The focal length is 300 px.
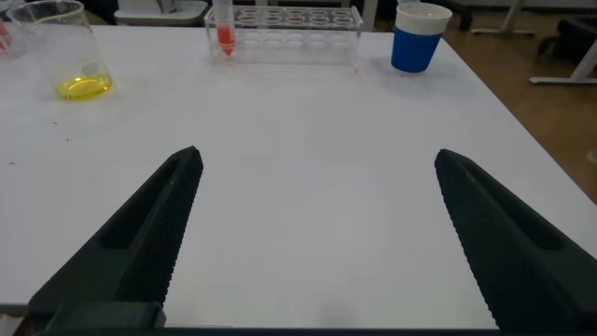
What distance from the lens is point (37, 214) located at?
0.277m

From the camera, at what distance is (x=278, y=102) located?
16.61 inches

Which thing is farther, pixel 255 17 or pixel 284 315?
pixel 255 17

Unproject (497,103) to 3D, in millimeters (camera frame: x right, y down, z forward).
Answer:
(288, -97, 429)

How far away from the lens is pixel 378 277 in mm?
240

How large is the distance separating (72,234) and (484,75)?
8.146 feet

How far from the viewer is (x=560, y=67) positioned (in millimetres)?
2198

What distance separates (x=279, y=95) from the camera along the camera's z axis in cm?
43.5

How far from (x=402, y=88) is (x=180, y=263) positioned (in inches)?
15.31

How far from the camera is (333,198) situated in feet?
0.978

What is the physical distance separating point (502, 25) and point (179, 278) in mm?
3644

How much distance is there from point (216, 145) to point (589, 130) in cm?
213.3

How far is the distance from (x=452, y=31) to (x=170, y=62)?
116.13 inches

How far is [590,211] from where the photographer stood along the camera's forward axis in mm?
290

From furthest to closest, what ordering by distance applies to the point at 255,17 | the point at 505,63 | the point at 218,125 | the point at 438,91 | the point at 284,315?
the point at 505,63 > the point at 255,17 > the point at 438,91 > the point at 218,125 > the point at 284,315

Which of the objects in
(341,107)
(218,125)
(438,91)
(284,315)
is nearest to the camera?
(284,315)

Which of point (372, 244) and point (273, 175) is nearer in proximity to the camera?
point (372, 244)

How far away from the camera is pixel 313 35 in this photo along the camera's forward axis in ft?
1.561

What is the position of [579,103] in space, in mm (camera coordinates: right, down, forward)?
(1742, -419, 1840)

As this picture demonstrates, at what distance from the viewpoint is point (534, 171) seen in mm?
330

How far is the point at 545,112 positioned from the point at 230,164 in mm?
2131

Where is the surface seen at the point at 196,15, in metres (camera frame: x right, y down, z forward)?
(-0.667, -1.044, 2.013)

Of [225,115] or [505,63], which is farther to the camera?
[505,63]
